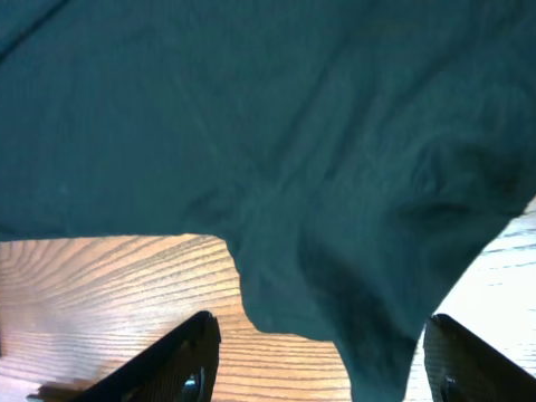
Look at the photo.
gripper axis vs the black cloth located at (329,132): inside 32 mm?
Yes
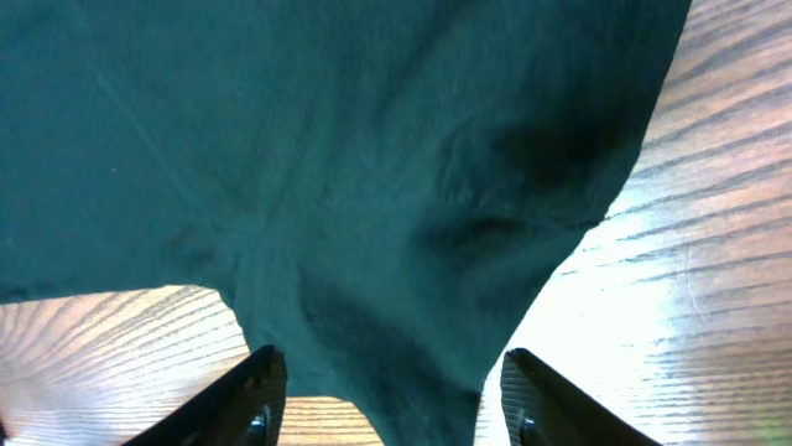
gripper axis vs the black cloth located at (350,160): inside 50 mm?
Yes
